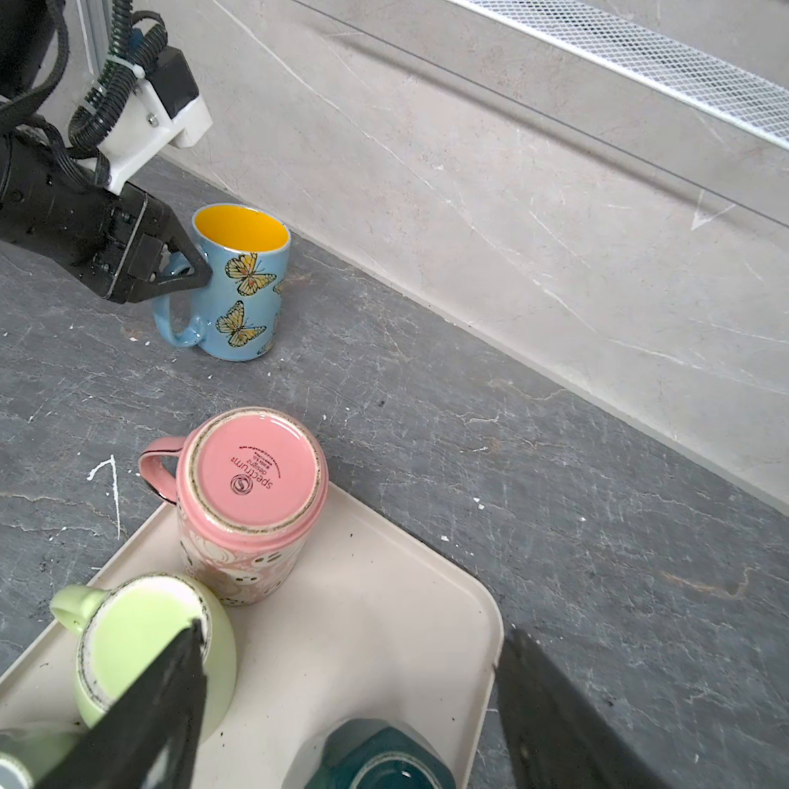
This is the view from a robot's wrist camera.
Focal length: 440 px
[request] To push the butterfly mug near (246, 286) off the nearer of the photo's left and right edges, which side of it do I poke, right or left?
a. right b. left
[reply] a. right
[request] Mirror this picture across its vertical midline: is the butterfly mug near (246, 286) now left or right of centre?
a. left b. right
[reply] b. right
